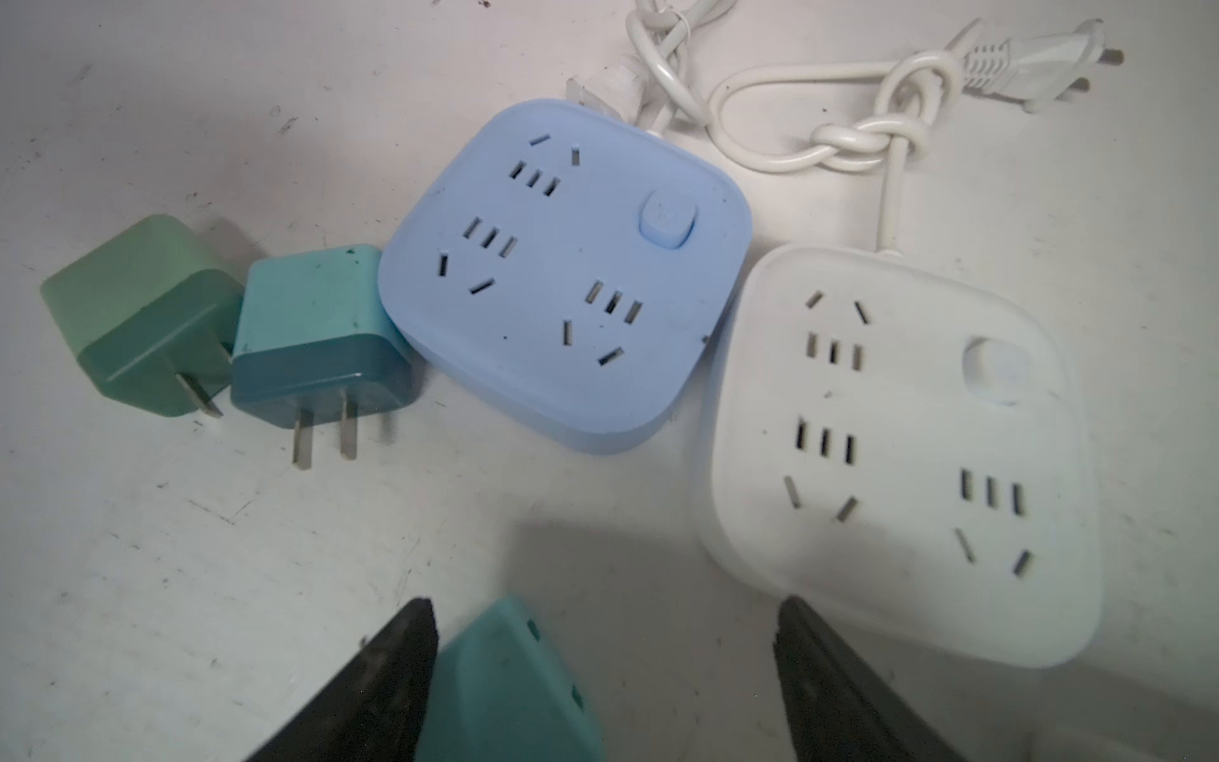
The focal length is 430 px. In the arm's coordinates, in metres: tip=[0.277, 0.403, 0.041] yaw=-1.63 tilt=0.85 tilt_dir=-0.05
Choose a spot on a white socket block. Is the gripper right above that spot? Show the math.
White socket block: pixel (895, 482)
Spot straight below the gripper: (604, 604)
Offset right in the picture: about 0.074 m
Offset up in the picture: about 0.027 m
Picture right, in the arm's axes = (cos(yaw), sin(yaw)) = (cos(-1.63), sin(-1.63)) = (-0.059, -0.998)
Picture up, in the arm's axes = (-sin(yaw), cos(yaw)) = (0.998, -0.059)
Move = offset right * picture right + offset up * picture up = 0.074 * (-0.059, -0.998) + 0.027 * (0.998, -0.059) = (0.023, -0.075) m
New position = tip + move = (0.277, 0.403) + (0.023, -0.075) = (0.300, 0.328) m
Length of the move = sqrt(0.023^2 + (-0.075)^2) = 0.078 m
Lined up (within 0.02 m)? 0.078 >= 0.02, so no
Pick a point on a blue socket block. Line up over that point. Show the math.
Blue socket block: pixel (565, 255)
Spot straight below the gripper: (604, 604)
Offset right in the picture: about -0.011 m
Offset up in the picture: about 0.089 m
Picture right, in the arm's axes = (cos(yaw), sin(yaw)) = (cos(-1.63), sin(-1.63)) = (-0.059, -0.998)
Picture up, in the arm's axes = (-sin(yaw), cos(yaw)) = (0.998, -0.059)
Move = offset right * picture right + offset up * picture up = -0.011 * (-0.059, -0.998) + 0.089 * (0.998, -0.059) = (0.089, 0.006) m
New position = tip + move = (0.277, 0.403) + (0.089, 0.006) = (0.366, 0.409) m
Length of the move = sqrt(0.089^2 + 0.006^2) = 0.089 m
Lined up to begin with (within 0.02 m)? 0.089 >= 0.02, so no
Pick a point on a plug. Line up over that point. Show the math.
Plug: pixel (146, 303)
Spot straight below the gripper: (604, 604)
Offset right in the picture: about -0.130 m
Offset up in the picture: about 0.075 m
Picture right, in the arm's axes = (cos(yaw), sin(yaw)) = (cos(-1.63), sin(-1.63)) = (-0.059, -0.998)
Picture up, in the arm's axes = (-sin(yaw), cos(yaw)) = (0.998, -0.059)
Move = offset right * picture right + offset up * picture up = -0.130 * (-0.059, -0.998) + 0.075 * (0.998, -0.059) = (0.083, 0.125) m
New position = tip + move = (0.277, 0.403) + (0.083, 0.125) = (0.360, 0.528) m
Length of the move = sqrt(0.083^2 + 0.125^2) = 0.150 m
Lined up to begin with (within 0.02 m)? 0.150 >= 0.02, so no
